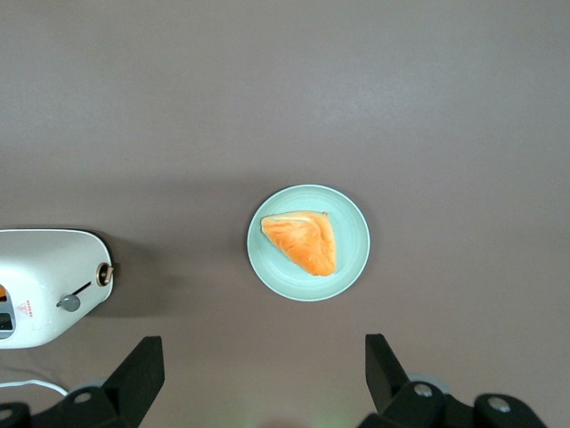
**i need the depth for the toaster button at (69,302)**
0.459 m.

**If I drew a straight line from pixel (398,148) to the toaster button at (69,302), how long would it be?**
0.527 m.

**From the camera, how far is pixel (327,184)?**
0.559 m.

